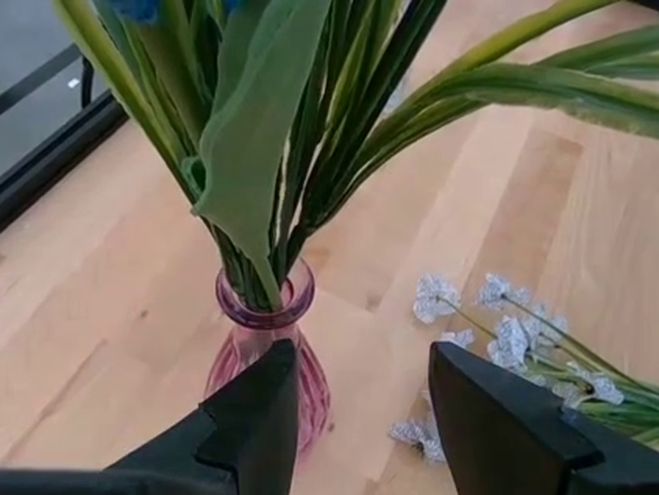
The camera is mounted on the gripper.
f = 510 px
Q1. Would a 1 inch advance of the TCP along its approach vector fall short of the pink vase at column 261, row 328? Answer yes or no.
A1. Yes.

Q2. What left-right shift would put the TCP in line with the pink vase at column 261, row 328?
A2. Just about 3 centimetres left.

